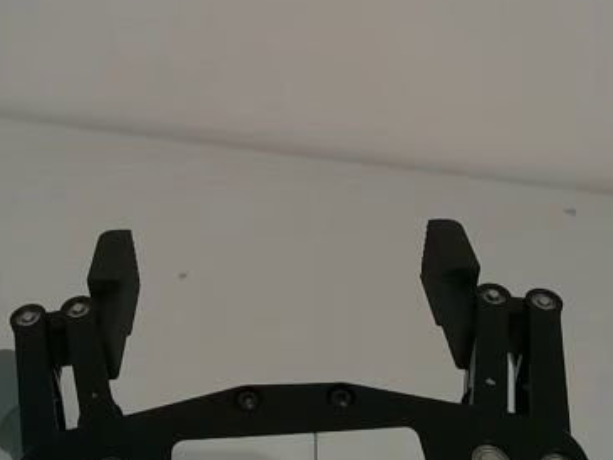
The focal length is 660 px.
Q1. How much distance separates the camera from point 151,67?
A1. Approx. 18.4 in.

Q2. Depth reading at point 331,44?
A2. Approx. 17.3 in.

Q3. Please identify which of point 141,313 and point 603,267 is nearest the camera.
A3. Point 141,313.

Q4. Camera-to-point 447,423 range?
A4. Approx. 4.6 in.

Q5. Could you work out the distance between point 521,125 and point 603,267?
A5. Approx. 4.3 in.

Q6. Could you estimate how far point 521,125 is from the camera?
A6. Approx. 18.0 in.

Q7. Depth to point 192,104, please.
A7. Approx. 19.0 in.

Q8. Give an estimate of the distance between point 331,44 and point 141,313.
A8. Approx. 8.6 in.

